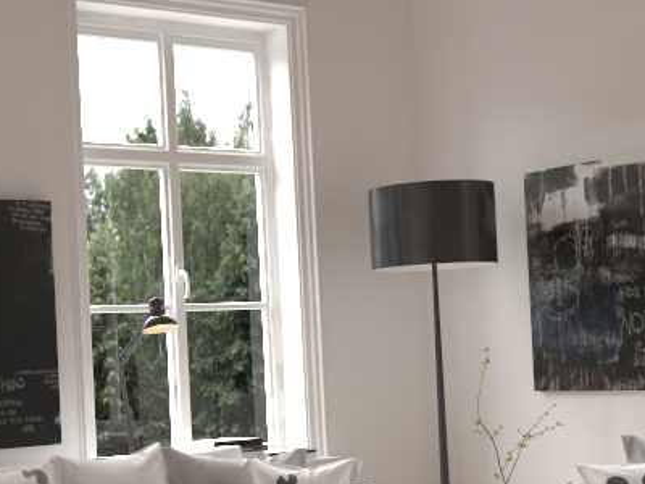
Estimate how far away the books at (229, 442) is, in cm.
585.3
